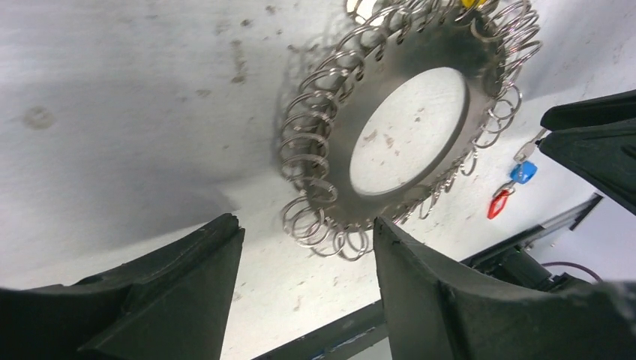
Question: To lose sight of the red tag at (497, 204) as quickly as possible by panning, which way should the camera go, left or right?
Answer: Left

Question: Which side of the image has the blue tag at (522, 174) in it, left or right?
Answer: Right

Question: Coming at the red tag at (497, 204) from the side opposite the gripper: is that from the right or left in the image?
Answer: Right

